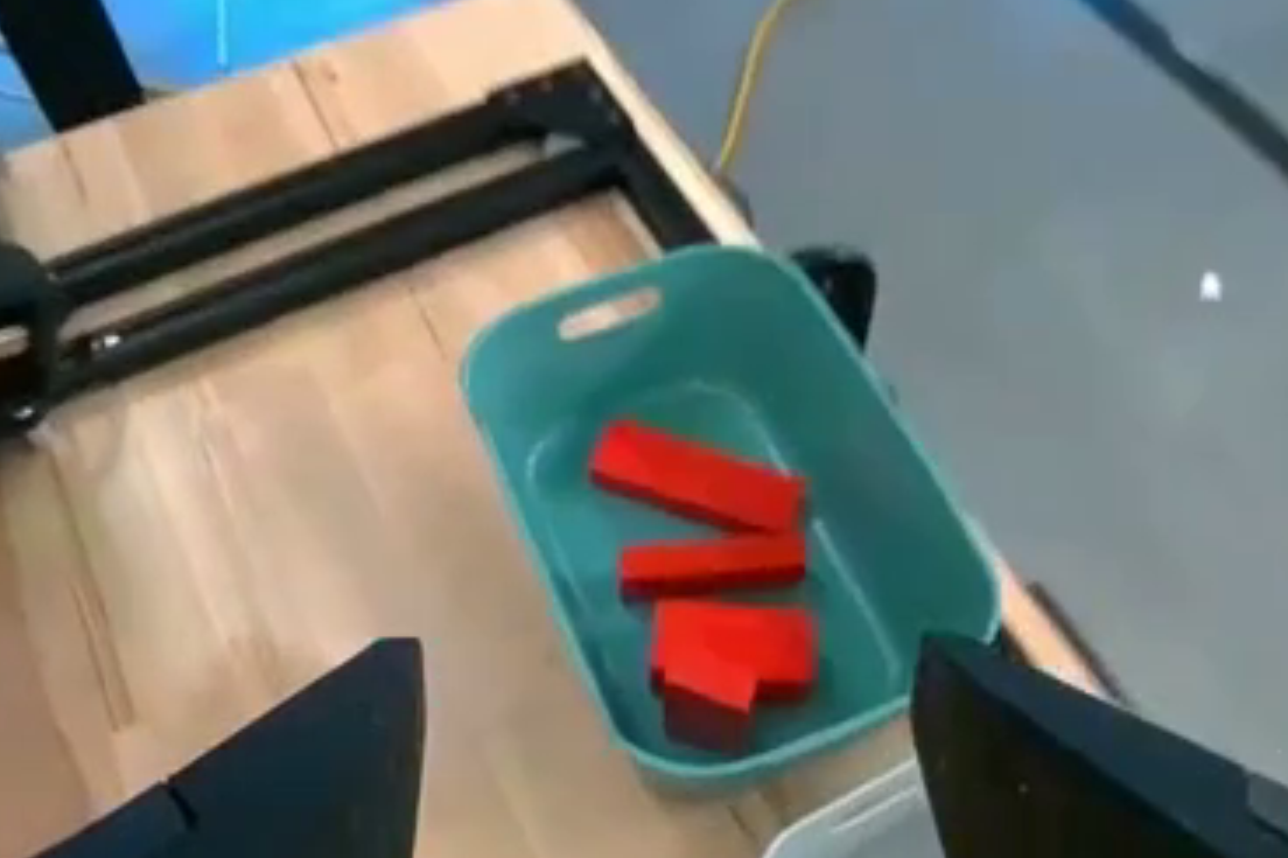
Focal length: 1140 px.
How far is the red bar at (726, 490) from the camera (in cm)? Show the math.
Actual size ≈ 9.2 cm
Edge pixels: (595, 447), (801, 515)
Size in pixels = sqrt((801 - 595)^2 + (515 - 447)^2) = 217 px
Distance from the camera = focal length * actual size / size in pixels = 1140 * 9.2 / 217 = 48.3 cm
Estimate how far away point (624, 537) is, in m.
0.49
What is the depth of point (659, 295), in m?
0.48
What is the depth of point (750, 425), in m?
0.51
